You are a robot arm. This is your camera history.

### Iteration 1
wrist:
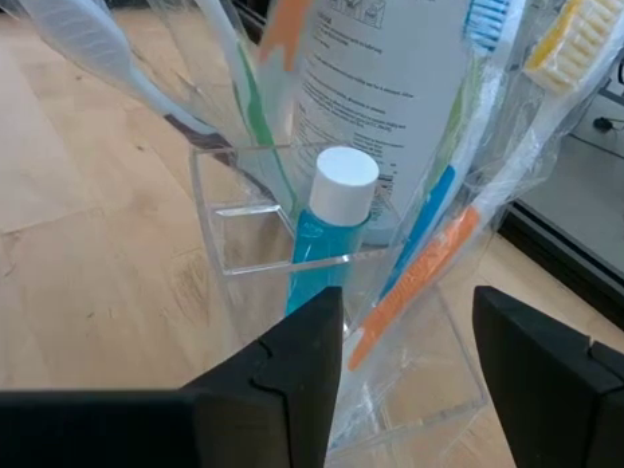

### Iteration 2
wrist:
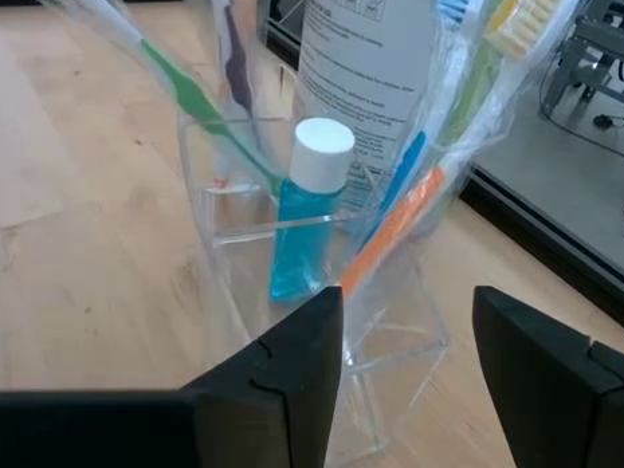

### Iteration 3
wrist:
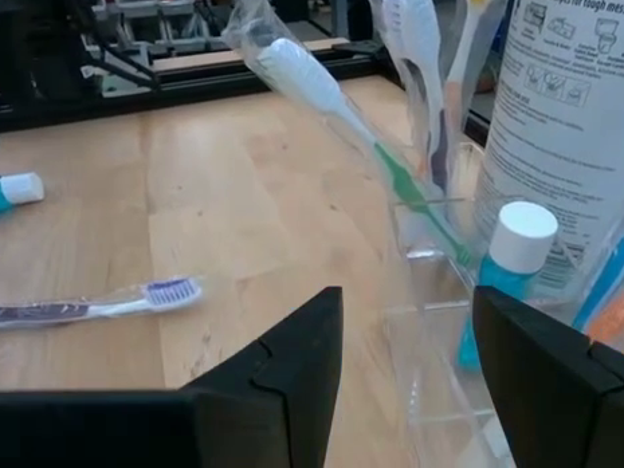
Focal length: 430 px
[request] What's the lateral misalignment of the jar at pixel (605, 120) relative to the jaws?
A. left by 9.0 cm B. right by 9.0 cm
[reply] B. right by 9.0 cm
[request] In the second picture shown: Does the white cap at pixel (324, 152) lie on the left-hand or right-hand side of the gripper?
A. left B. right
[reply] A. left
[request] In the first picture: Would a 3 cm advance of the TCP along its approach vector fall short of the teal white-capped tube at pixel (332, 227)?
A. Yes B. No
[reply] A. Yes
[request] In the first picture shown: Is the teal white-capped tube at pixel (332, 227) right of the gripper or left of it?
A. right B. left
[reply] B. left
